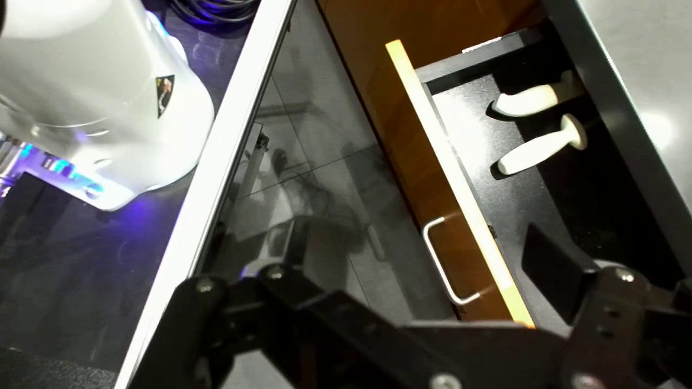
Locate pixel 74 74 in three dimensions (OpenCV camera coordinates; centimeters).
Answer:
(-15.7, -7.0, 22.9)

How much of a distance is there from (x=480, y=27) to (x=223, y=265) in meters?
0.93

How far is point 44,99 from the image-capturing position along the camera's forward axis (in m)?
0.24

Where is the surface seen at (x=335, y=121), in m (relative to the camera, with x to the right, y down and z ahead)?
(-0.038, -0.243, 1.310)

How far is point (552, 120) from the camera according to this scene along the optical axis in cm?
53.4

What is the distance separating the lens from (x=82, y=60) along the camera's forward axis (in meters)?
0.23

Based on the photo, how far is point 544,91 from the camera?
525 millimetres

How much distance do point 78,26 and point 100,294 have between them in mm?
257

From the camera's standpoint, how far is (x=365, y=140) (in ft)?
4.30

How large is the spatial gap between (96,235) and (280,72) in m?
1.05

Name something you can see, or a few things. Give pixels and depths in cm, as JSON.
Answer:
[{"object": "floor", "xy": [335, 135], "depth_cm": 130.1}]

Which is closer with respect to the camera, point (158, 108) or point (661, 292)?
point (661, 292)

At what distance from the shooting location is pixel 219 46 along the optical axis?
426 mm

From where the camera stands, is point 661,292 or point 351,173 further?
point 351,173

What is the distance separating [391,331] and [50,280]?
40.1cm

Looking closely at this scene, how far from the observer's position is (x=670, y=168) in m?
0.41

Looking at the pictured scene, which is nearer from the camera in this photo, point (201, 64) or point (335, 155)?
point (201, 64)

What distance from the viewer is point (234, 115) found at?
0.40 metres
